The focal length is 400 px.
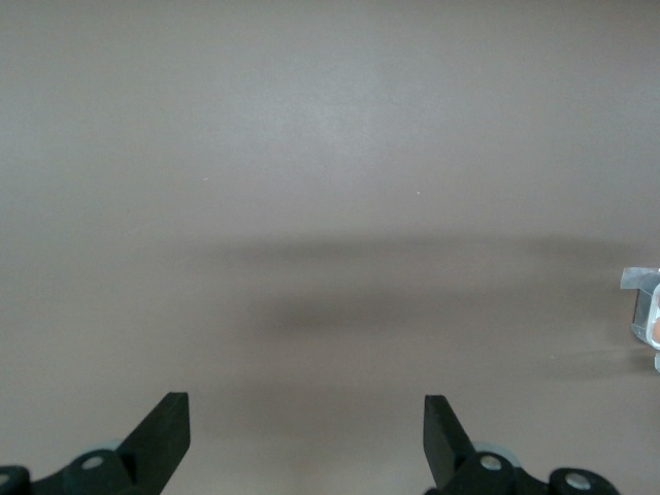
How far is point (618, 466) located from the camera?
0.605 metres

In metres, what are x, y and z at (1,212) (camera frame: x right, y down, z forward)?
(-0.435, -0.051, 0.519)

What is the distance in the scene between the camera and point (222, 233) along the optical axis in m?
0.529

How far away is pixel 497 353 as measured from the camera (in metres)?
0.567

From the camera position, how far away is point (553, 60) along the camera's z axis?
19.41 inches

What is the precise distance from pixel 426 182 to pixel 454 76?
133mm

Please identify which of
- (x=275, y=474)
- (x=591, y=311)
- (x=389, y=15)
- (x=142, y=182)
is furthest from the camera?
(x=275, y=474)

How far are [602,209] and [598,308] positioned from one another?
139 mm

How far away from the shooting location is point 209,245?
0.532 metres

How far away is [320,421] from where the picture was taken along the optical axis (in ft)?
1.915

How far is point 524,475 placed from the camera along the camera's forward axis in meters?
0.106

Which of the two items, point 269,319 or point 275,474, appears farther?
point 275,474

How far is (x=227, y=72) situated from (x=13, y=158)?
296 millimetres

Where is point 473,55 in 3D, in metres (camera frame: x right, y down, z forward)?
(0.174, -0.243, 0.491)

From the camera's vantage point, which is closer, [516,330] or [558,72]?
[558,72]

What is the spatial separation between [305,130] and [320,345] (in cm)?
29.1

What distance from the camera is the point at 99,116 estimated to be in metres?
0.498

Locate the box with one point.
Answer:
(646,308)
